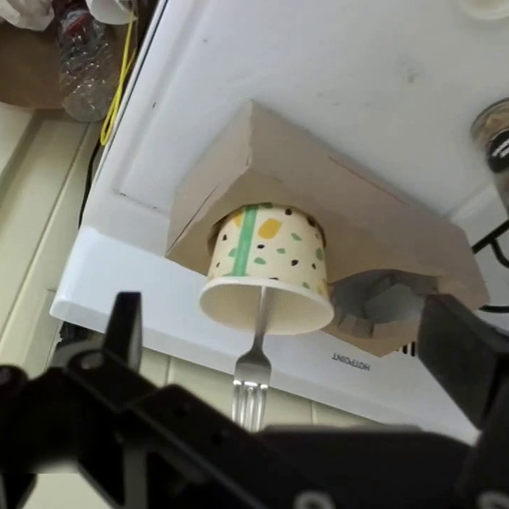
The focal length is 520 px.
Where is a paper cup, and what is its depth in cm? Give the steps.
Pixel: (270, 241)
Edge pixels: (211, 260), (326, 276)
Apparent span = sqrt((326 - 211)^2 + (276 - 260)^2) = 116 px
Real span: about 7.4 cm
Distance from the camera = focal length * real span / apparent span = 520 * 7.4 / 116 = 33.2 cm
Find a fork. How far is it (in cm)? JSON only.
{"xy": [254, 366], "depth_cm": 37.1}
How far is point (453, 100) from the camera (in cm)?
35.4
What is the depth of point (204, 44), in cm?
34.4
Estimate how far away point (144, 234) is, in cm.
48.8
